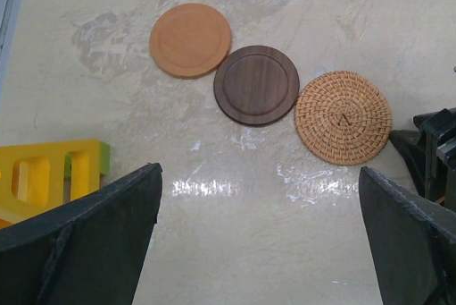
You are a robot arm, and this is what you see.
the yellow block at (41, 177) left or right of hand - left
remaining stroke from the gripper tips to the yellow block at (41, 177) - 0.054 m
